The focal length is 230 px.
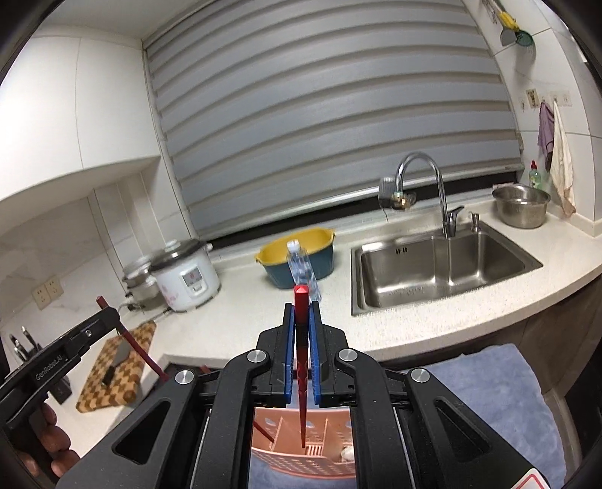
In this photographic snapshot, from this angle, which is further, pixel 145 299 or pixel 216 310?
pixel 145 299

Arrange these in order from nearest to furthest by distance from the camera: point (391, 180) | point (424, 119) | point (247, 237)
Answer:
1. point (391, 180)
2. point (424, 119)
3. point (247, 237)

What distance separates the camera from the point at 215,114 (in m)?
0.856

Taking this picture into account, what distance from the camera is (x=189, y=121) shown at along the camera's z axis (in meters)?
0.881

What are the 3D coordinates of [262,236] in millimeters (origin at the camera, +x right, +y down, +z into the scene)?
(-190, -78, 1097)

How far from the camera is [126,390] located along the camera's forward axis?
394 millimetres

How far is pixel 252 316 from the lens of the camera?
0.656 metres

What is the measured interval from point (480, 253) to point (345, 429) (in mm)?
805

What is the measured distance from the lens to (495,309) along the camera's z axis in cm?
35.7

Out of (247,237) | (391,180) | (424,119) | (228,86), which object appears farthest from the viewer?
(247,237)

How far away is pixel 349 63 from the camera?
2.255 feet

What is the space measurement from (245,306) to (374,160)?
718 millimetres

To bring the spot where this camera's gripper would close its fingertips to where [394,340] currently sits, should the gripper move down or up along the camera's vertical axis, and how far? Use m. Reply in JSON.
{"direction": "down", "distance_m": 0.135}

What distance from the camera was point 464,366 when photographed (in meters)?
0.323

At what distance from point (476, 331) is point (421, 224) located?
579 mm

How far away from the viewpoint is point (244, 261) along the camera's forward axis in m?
1.069

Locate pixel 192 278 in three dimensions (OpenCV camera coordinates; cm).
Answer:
(-38.6, 9.2, 75.5)

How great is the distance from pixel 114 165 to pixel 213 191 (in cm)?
49.4

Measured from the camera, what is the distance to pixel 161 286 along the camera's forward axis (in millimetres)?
739

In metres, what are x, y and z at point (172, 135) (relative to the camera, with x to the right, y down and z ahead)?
(-0.645, -0.580, 0.921)

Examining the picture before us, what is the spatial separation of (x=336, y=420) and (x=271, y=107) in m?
1.008

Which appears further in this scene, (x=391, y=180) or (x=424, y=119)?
(x=424, y=119)

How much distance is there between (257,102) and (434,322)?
38.61 inches

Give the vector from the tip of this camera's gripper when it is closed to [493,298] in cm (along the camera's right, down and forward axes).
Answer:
(42.7, 6.6, 25.5)

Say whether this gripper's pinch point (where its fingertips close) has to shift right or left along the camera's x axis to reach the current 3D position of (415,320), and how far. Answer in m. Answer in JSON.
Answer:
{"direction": "right", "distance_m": 0.238}

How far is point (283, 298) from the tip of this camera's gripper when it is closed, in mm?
584
